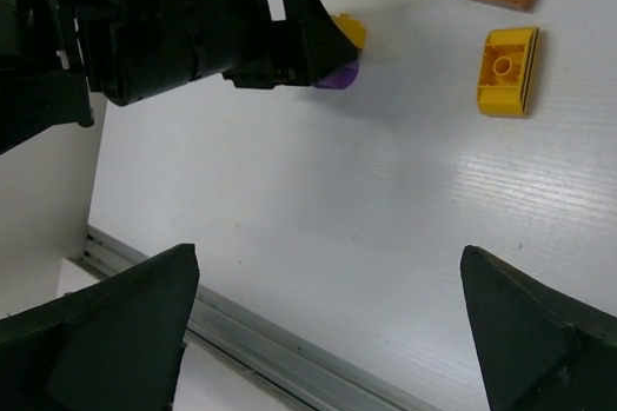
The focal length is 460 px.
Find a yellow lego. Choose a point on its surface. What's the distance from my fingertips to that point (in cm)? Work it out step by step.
Where the fingertips would meet: at (327, 255), depth ≈ 14.9 cm
Yellow lego: at (509, 48), depth ≈ 31.8 cm
Ahead = object depth - fingertip depth = 31.8 - 14.9 = 16.9 cm
Right of the fingertips ≈ 11.9 cm
Down from the fingertips ≈ -12.0 cm
Distance = √(ahead² + right² + down²) = √(16.9² + 11.9² + (-12.0)²) = 23.9 cm
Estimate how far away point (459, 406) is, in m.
0.339
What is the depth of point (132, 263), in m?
0.668
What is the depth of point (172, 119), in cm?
62.1
